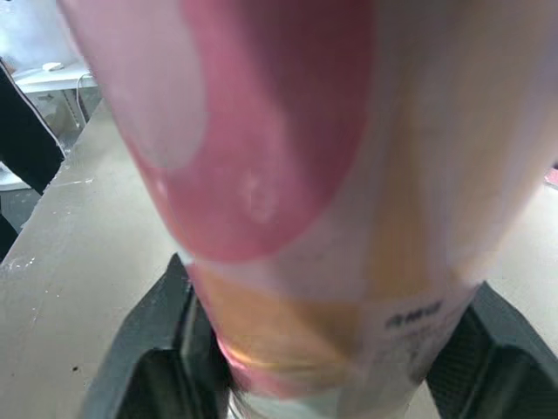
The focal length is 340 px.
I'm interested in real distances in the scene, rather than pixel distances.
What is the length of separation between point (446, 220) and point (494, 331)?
0.091 feet

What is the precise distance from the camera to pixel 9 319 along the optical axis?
13.2cm

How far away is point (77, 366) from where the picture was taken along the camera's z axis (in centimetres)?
11.8

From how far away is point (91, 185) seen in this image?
19.8 cm

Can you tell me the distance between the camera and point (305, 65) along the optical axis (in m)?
0.04

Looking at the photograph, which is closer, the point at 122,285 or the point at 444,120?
the point at 444,120

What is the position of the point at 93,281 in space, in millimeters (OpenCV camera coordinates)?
(-81, 30, 146)

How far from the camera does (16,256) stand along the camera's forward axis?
15.7cm

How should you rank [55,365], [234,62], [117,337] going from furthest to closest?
1. [55,365]
2. [117,337]
3. [234,62]

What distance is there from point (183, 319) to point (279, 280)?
2.2cm

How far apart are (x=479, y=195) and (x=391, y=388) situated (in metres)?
0.04

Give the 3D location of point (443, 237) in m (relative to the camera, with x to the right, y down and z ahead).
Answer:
(0.024, 0.004, 0.050)

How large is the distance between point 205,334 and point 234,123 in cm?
4.1

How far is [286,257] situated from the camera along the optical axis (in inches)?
1.95

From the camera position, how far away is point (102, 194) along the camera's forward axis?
0.630ft

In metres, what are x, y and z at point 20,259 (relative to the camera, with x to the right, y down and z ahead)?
(-0.120, 0.022, 0.155)

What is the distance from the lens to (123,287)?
14.4 centimetres

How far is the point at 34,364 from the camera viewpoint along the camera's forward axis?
0.12 metres

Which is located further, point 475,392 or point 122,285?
point 122,285

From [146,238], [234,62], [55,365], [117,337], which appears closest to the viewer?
[234,62]

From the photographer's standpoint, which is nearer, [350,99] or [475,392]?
[350,99]
